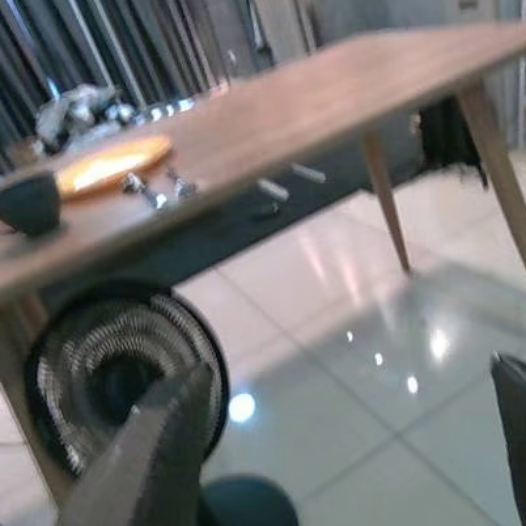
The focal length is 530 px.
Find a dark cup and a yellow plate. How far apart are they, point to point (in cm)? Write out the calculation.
Dark cup: at (25, 204), depth ≈ 58.0 cm
Yellow plate: at (104, 168), depth ≈ 74.7 cm
Difference in the image plane ≈ 8.6 cm
Depth difference = 74.7 - 58.0 = 16.7 cm
Total distance = √(difference in the image plane² + depth difference²) = √(8.6² + 16.7²) = 18.8 cm
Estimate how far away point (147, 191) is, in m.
0.617
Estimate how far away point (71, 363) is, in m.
0.665
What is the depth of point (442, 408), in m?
1.070
